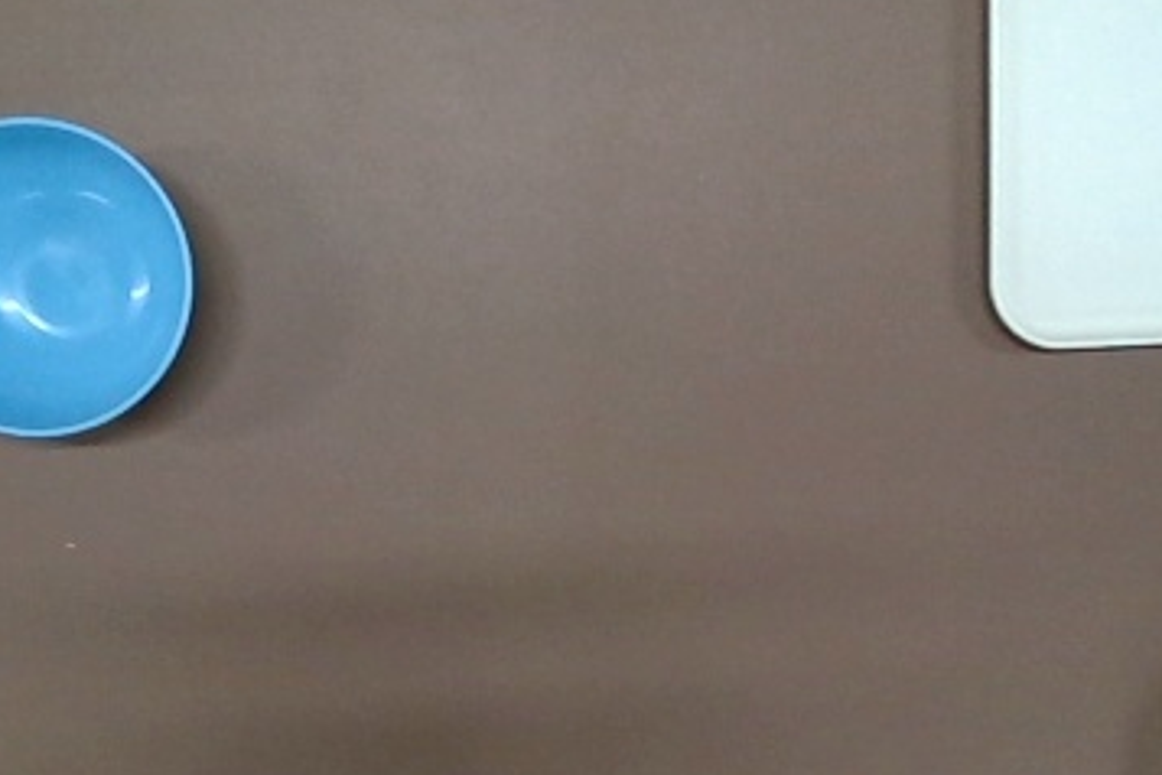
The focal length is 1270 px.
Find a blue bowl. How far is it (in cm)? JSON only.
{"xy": [34, 271], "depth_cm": 57.1}
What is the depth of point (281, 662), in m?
0.609
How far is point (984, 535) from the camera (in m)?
0.621
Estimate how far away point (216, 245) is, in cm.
58.7
